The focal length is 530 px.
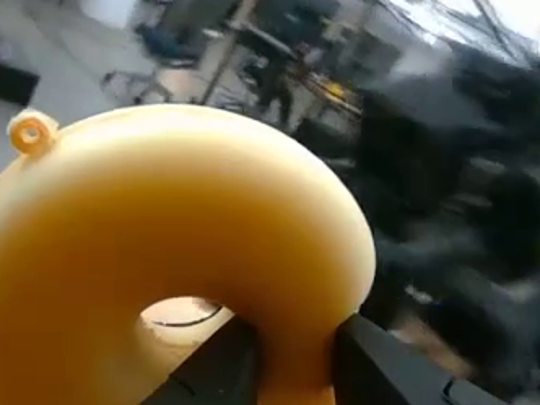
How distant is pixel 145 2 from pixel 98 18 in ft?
1.486

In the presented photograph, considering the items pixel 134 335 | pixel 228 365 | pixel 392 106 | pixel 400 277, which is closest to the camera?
pixel 228 365

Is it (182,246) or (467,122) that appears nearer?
(182,246)

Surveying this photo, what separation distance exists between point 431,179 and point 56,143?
0.597 feet

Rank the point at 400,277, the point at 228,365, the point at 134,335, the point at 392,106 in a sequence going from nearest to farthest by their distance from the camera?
1. the point at 228,365
2. the point at 134,335
3. the point at 400,277
4. the point at 392,106

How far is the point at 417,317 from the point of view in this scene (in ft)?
0.729

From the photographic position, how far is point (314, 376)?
0.330 ft

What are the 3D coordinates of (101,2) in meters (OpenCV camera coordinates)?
(-1.464, -1.730, 4.615)

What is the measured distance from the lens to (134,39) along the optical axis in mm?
4414

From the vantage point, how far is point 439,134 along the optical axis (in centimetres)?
22.3

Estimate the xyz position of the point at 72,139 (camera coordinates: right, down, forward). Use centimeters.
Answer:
(-3.3, -1.1, 8.8)

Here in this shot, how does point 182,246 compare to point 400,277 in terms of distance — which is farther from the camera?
point 400,277

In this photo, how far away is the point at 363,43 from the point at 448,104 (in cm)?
424.9

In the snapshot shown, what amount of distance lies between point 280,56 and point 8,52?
2.090m

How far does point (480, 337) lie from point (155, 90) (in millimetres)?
4410

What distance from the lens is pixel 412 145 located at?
235mm

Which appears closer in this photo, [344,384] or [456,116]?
[344,384]

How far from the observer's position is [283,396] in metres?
0.101

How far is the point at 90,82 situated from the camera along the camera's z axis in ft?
13.003

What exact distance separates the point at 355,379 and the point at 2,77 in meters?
3.446

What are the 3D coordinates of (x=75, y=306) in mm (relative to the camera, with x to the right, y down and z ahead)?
(-34, 18, 91)

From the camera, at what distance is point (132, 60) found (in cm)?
440.8

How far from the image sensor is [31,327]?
0.296 feet
